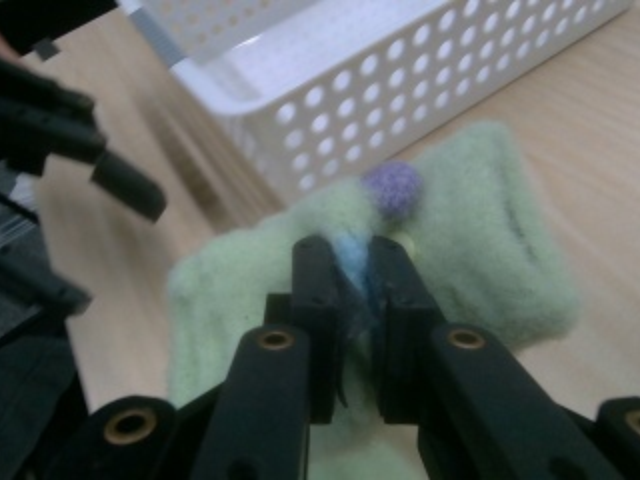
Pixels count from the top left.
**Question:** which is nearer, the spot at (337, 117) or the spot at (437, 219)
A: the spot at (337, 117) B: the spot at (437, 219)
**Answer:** B

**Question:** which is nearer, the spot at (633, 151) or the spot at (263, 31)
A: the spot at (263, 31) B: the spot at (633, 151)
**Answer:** B

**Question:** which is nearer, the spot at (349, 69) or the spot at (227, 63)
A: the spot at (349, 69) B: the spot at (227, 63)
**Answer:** A

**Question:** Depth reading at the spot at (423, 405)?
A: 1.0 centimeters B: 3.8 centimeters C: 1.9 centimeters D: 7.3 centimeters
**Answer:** D

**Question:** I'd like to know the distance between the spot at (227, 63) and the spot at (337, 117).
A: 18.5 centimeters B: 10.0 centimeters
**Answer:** A

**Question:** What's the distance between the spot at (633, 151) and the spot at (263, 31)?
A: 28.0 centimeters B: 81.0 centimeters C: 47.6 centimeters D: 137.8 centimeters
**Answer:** A

